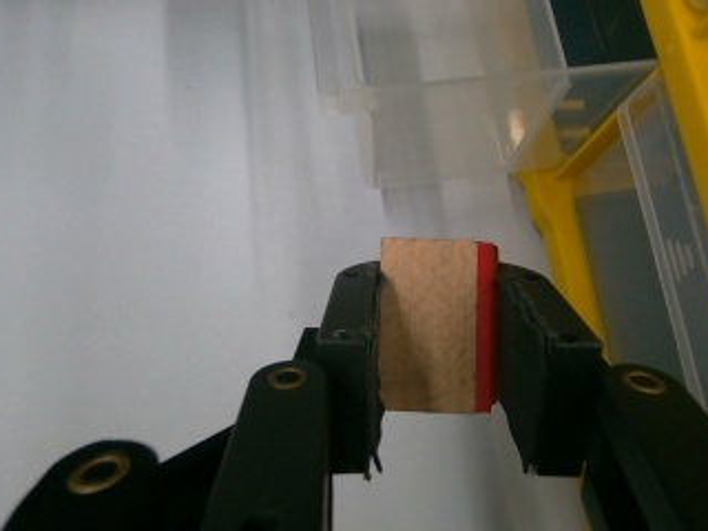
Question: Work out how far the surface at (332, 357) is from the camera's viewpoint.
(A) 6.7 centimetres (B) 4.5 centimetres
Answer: A

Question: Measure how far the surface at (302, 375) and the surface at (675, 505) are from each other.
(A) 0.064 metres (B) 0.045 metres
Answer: B

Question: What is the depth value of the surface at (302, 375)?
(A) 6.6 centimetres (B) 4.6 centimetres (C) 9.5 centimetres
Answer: A

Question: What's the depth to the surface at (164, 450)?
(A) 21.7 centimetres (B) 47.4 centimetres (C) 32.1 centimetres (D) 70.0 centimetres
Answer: A

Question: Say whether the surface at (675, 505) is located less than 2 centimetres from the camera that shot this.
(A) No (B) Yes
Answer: A

